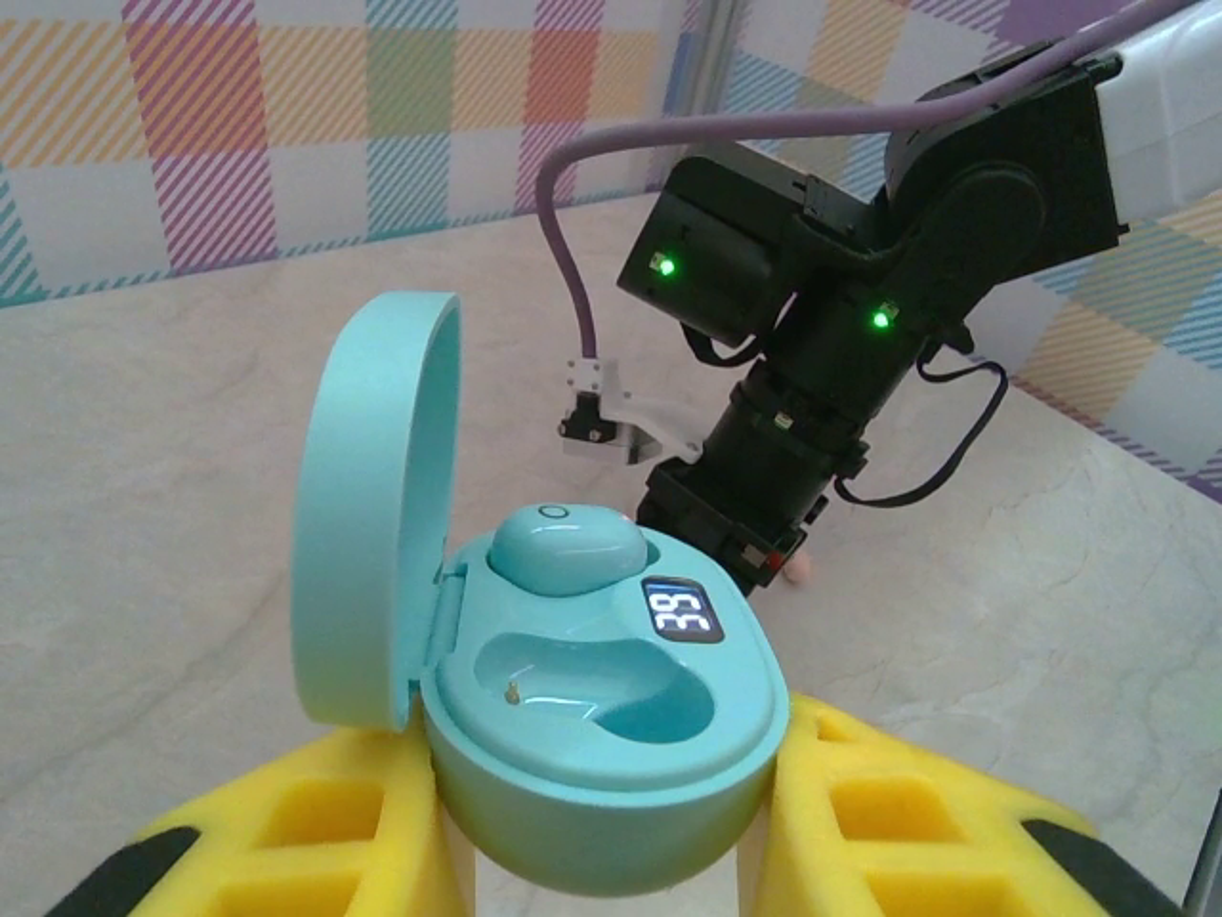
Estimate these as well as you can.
To get the lid out of the picture by the longest sideways route, do I slide it left or right?
Right.
Moving the lid away from the photo's centre by pushing: which side is the pusher on, left or right?
Right.
Does the lid miss out on being the less distant of it and the light blue earbud near (558,553) from the lens?
No.
